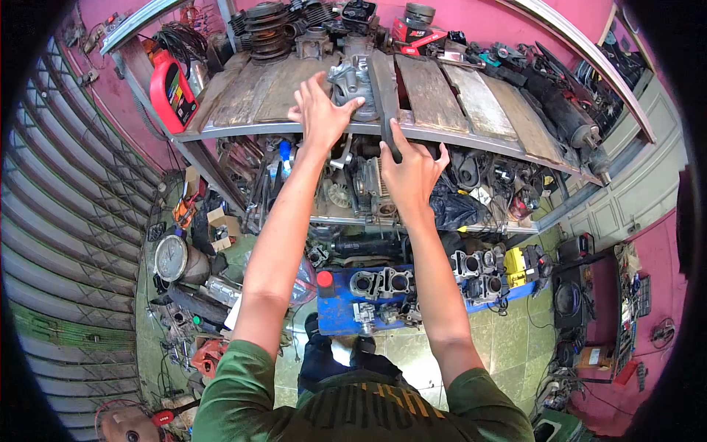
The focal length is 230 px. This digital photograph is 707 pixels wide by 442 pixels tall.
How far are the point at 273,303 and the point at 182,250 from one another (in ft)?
3.999

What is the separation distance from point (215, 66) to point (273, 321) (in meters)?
1.005

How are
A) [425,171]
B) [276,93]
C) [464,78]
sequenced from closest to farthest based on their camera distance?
[425,171] < [276,93] < [464,78]

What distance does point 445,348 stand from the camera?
0.308 m

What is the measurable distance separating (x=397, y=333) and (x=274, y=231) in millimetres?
1213

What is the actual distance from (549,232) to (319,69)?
2.184 m

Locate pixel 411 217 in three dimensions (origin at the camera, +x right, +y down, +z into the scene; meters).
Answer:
(0.101, -0.007, 0.347)

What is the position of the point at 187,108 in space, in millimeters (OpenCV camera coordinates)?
(-422, -301, 435)

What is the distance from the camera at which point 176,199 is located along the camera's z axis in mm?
1536

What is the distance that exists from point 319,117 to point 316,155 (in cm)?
6.7

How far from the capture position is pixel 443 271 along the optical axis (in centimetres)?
33.3

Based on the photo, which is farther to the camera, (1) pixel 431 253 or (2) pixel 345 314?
(2) pixel 345 314

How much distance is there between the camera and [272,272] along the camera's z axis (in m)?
0.312

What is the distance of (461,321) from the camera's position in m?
0.311

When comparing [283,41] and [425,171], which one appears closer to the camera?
[425,171]

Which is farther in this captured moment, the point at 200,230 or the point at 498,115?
the point at 200,230

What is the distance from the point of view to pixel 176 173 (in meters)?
1.559

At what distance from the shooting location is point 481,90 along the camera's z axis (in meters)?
0.551

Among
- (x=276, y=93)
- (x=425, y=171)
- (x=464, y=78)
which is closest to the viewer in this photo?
(x=425, y=171)

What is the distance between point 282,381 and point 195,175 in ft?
5.213

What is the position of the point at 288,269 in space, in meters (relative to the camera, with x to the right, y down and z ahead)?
(-0.089, 0.073, 0.333)

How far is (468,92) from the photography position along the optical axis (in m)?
0.540

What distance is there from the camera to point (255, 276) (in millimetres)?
305
